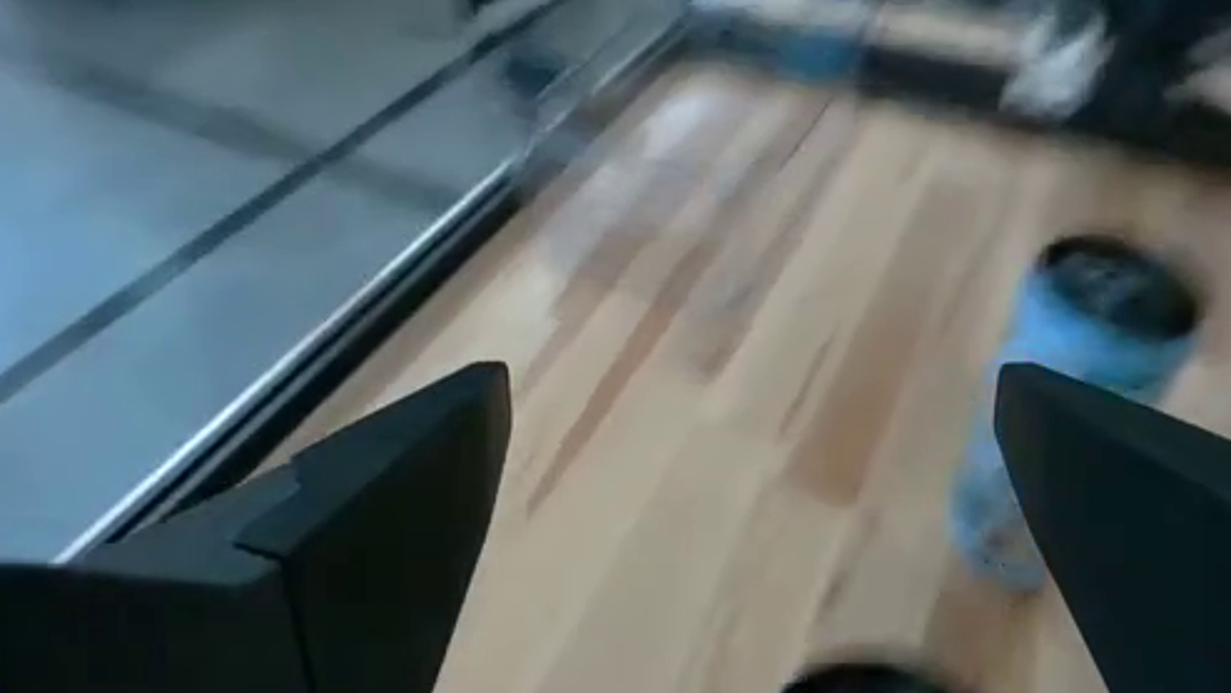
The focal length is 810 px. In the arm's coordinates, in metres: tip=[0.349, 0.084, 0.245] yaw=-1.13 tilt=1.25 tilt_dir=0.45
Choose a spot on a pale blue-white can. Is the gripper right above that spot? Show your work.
Pale blue-white can: pixel (1090, 345)
Where the gripper would land: below the picture
Error right in the picture ≈ 0.115 m
Error up in the picture ≈ 0.113 m
Picture right, in the arm's axes = (cos(yaw), sin(yaw)) = (cos(-1.13), sin(-1.13)) = (0.427, -0.904)
Picture up, in the arm's axes = (-sin(yaw), cos(yaw)) = (0.904, 0.427)
Move = error right × picture right + error up × picture up = 0.115 × (0.427, -0.904) + 0.113 × (0.904, 0.427) = (0.151, -0.056) m
New position = tip + move = (0.349, 0.084) + (0.151, -0.056) = (0.500, 0.028) m
Distance to move = √(0.151² + (-0.056)²) = 0.161 m
Lined up (within 0.02 m)? 0.161 ≥ 0.02, so no
